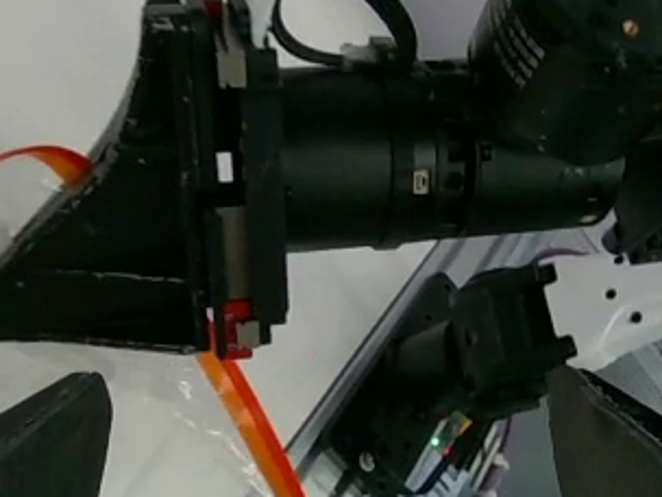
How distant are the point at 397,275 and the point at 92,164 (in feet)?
1.44

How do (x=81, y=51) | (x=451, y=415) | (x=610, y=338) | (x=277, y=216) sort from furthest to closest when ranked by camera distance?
(x=451, y=415), (x=81, y=51), (x=610, y=338), (x=277, y=216)

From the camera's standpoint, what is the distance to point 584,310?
1.639 feet

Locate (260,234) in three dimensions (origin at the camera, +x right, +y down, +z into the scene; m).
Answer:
(-0.020, -0.004, 0.235)

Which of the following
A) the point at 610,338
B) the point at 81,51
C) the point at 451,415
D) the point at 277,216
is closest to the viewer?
the point at 277,216

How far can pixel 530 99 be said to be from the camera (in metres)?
0.21

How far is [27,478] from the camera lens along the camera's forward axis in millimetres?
109

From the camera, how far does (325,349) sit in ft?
1.95

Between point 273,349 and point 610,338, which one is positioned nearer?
point 610,338

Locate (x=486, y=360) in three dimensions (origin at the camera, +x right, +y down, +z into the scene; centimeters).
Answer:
(9.5, 6.9, 51.9)

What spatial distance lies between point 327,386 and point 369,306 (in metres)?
0.08

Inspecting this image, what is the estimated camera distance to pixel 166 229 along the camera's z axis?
9.83 inches

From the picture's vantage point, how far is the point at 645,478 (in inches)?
4.01

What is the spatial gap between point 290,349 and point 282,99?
36.9 centimetres

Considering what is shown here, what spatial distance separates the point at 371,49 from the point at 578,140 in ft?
0.23

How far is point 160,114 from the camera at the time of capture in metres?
0.23

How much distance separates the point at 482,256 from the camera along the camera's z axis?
74.9 centimetres

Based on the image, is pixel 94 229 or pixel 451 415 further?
pixel 451 415

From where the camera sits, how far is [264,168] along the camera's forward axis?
0.745 feet

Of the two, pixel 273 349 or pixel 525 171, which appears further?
pixel 273 349

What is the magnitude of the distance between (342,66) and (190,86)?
49mm

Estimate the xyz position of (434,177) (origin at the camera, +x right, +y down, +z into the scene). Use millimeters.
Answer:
(30, -20, 248)

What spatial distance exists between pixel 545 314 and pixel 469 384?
0.222 feet
